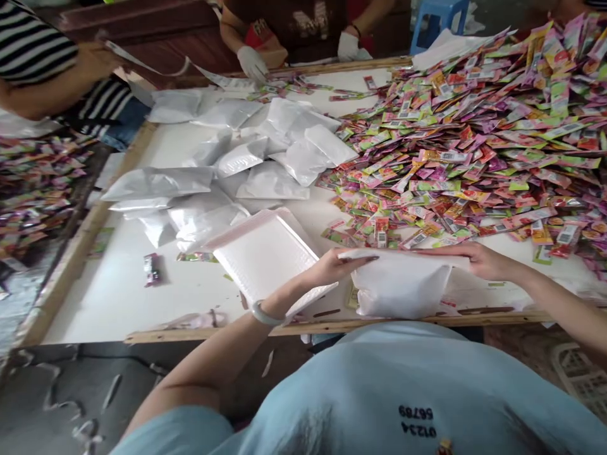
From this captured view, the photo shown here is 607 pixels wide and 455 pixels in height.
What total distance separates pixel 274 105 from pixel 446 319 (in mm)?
864

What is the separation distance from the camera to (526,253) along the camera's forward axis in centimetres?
32.0

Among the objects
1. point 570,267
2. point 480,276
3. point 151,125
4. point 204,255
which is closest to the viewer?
point 480,276

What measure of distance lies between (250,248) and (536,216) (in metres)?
0.640

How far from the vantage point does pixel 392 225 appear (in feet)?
1.471

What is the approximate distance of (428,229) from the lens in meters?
0.408

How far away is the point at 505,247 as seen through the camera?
0.341m

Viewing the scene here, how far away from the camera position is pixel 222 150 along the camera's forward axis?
709mm

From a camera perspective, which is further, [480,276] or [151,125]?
[151,125]

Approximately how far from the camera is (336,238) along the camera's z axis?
0.495 meters

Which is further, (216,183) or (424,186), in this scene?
(216,183)

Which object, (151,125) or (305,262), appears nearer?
(305,262)

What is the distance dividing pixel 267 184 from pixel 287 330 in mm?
439

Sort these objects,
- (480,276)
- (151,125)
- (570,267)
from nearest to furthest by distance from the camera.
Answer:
(480,276)
(570,267)
(151,125)

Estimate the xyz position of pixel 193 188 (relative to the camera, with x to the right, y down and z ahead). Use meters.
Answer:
(-0.233, -0.117, 0.561)

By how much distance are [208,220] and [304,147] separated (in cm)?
33.7

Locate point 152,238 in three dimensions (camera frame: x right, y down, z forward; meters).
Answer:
(-0.354, 0.037, 0.650)

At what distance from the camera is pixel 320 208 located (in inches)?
21.73

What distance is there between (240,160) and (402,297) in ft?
1.883

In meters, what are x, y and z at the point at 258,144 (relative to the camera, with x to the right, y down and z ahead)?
(-0.115, -0.307, 0.626)

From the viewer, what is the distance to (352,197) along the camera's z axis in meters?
0.519

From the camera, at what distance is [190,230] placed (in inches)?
22.62

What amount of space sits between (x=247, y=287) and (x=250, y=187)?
0.322m
